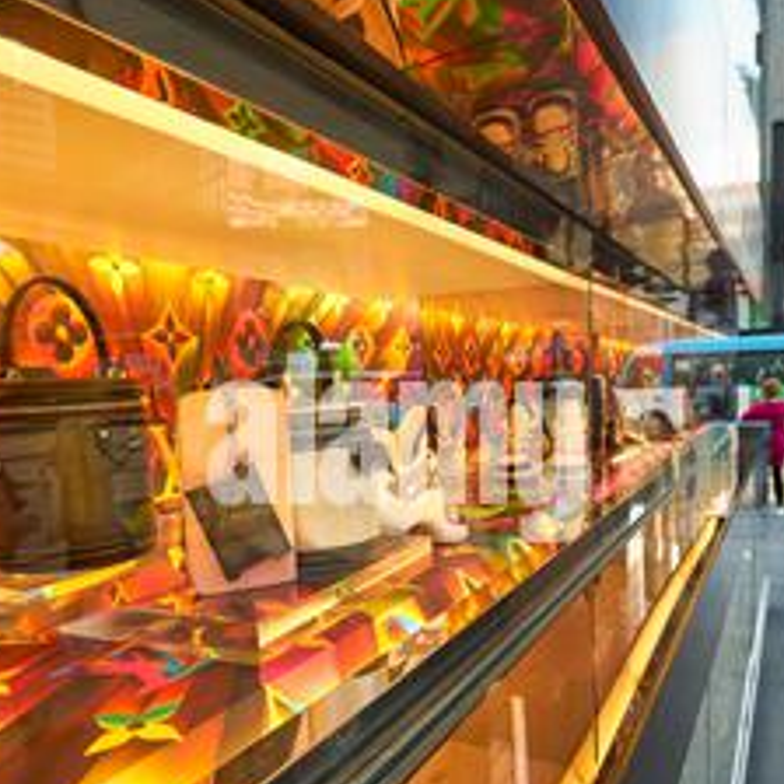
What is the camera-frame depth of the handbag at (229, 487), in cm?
85.9
